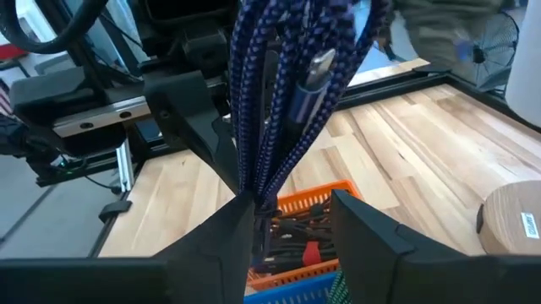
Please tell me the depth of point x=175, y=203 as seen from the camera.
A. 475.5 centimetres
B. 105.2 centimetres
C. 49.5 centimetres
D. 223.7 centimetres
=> C
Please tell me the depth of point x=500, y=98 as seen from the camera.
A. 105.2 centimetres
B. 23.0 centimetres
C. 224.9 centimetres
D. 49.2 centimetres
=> D
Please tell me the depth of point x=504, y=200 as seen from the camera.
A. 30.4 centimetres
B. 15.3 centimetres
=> A
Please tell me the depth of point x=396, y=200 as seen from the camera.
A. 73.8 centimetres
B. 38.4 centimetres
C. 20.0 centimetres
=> B
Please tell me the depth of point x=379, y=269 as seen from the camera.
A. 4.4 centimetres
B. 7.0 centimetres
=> B
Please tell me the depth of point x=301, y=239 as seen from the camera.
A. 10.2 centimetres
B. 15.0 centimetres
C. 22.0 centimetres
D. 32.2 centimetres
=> D
